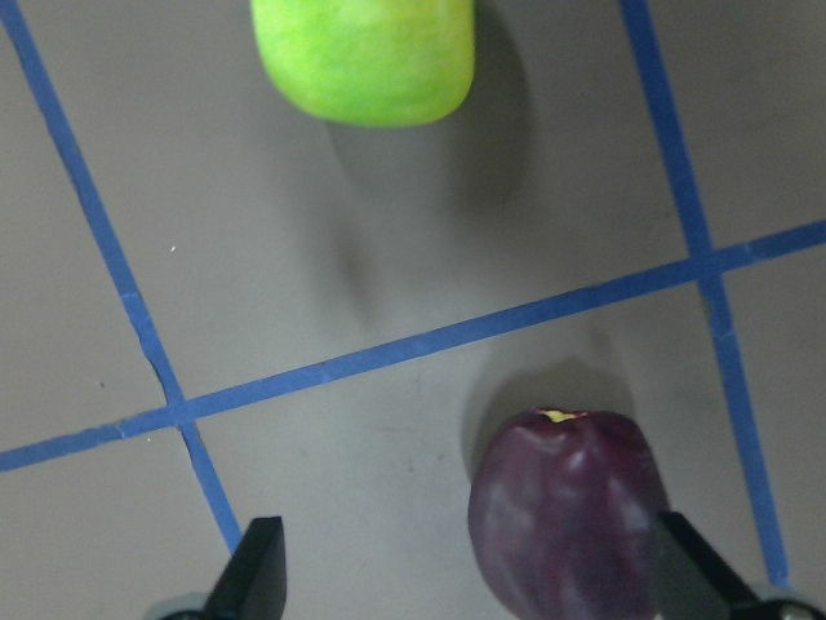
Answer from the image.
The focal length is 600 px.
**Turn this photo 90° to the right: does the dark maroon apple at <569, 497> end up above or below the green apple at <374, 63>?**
Below

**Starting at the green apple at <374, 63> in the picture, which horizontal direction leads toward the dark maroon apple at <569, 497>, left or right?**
Right

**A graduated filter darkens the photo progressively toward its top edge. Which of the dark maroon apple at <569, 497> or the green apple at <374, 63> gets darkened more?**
The green apple

